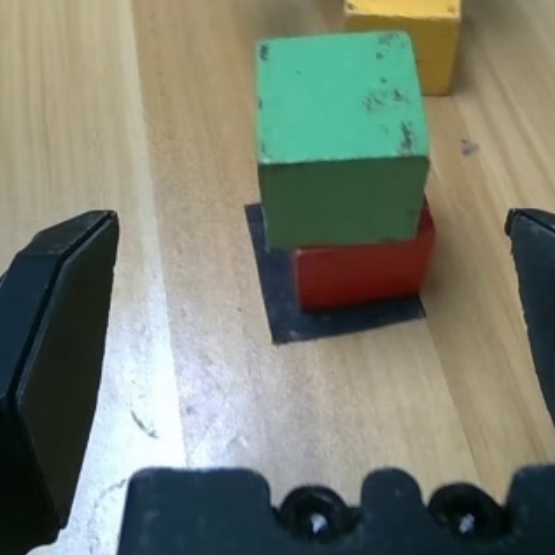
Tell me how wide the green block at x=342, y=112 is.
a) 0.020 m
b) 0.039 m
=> b)
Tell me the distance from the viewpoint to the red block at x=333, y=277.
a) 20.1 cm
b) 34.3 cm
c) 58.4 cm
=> a)
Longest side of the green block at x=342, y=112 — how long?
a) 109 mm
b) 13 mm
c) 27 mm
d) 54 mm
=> d)
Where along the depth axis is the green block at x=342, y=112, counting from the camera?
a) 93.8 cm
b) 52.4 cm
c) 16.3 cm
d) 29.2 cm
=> c)
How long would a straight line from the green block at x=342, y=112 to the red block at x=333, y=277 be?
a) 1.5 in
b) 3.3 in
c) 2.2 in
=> c)
